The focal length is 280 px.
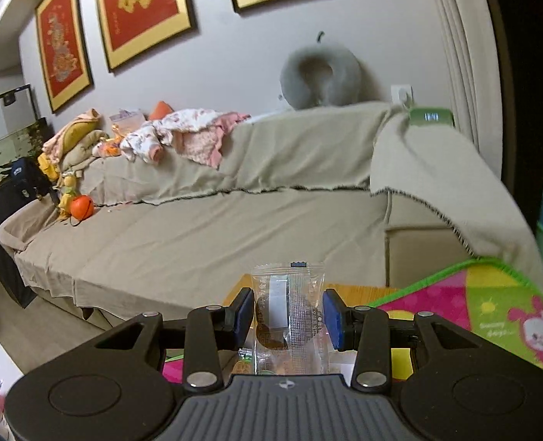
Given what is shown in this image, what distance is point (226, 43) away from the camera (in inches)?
44.42

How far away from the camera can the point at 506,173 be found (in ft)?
1.840

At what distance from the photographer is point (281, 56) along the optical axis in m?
1.084

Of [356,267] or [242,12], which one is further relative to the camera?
[242,12]

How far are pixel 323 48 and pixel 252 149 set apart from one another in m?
0.494

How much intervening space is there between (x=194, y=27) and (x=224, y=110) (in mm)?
467

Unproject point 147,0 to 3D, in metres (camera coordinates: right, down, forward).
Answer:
(-0.677, -1.165, 1.090)

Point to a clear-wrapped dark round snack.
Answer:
(287,314)

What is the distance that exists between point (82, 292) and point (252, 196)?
0.794m

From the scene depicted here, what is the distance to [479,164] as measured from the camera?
490mm

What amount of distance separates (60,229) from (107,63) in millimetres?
1040

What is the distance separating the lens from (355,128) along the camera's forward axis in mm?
923

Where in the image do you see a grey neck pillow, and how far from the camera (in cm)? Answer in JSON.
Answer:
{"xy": [322, 78], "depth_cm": 103.2}

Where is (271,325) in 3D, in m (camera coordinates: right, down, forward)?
(0.000, 0.047, 0.124)

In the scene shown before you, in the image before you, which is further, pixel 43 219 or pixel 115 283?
pixel 43 219

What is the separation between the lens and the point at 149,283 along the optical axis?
0.772 metres

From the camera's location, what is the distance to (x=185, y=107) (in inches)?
53.54

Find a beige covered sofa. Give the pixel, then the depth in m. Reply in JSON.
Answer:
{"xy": [244, 229], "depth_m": 0.870}

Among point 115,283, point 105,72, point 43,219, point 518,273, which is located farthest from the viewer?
point 43,219

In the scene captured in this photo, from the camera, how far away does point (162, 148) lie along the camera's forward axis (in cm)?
122.3
